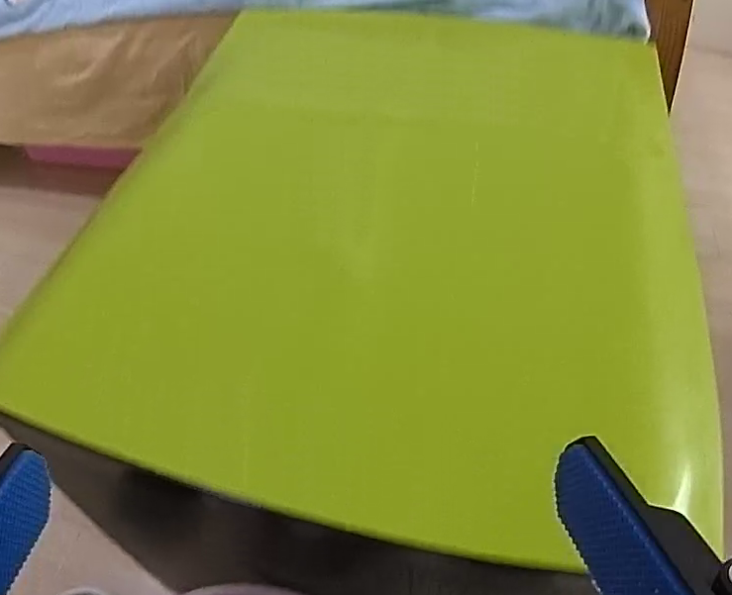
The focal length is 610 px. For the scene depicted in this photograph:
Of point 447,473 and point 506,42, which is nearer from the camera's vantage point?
point 447,473

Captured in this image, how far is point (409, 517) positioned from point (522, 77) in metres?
0.439

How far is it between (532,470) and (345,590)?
172 millimetres

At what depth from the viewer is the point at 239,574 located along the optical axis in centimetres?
43.7

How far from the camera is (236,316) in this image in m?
0.367

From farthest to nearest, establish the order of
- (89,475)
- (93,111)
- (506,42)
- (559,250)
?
(93,111)
(506,42)
(559,250)
(89,475)

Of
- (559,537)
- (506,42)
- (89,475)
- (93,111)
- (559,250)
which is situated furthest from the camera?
(93,111)

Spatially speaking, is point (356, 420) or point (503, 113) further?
point (503, 113)

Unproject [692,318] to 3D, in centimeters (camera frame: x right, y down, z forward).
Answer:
(21.6, 1.5, 36.0)

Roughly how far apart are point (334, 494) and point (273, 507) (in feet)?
0.099

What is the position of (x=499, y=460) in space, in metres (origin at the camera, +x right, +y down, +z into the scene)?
(0.069, 0.082, 0.297)

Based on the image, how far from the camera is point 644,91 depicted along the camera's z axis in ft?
1.767

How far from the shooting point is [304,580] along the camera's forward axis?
1.271 ft

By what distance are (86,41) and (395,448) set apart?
2.652 feet

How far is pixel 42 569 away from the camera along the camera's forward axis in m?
0.611

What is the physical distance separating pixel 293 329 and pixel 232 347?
0.124 ft

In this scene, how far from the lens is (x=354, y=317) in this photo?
363mm

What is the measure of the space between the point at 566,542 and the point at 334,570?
148mm

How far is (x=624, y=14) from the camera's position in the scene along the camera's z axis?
596mm

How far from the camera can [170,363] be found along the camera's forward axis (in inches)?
13.53

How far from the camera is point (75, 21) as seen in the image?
77.5cm

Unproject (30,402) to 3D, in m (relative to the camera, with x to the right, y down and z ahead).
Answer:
(-0.200, 0.065, 0.324)
